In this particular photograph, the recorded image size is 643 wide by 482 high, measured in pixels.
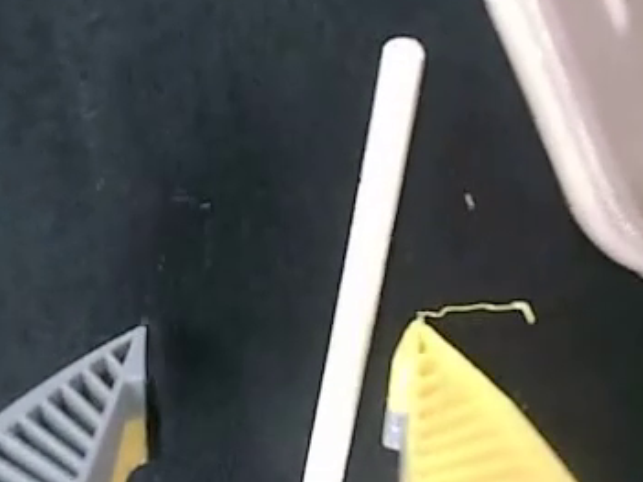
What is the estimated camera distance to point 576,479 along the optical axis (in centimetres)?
13.6

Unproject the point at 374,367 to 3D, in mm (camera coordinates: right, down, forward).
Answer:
(8, 19, 129)

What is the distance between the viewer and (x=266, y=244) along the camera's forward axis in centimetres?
12.3

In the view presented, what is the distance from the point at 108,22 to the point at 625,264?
8.2 cm

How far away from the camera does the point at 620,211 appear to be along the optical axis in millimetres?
124

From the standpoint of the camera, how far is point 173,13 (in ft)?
0.38

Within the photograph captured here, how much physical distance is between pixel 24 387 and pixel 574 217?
0.09 m

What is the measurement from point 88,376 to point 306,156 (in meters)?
0.04

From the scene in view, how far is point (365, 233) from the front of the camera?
0.12 metres

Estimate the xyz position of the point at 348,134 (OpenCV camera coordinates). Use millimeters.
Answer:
(4, -15, 121)

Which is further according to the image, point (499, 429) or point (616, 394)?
point (616, 394)

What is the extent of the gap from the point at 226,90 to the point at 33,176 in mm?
31

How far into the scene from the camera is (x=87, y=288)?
0.12m

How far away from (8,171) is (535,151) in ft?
0.25

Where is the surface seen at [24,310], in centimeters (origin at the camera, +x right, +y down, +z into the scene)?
(-4.5, 1.1, 12.2)

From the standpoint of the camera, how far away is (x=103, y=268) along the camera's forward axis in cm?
12.2

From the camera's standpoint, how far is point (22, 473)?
0.09m

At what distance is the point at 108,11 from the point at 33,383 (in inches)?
2.25

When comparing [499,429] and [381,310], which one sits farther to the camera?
[381,310]

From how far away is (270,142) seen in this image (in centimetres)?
12.0
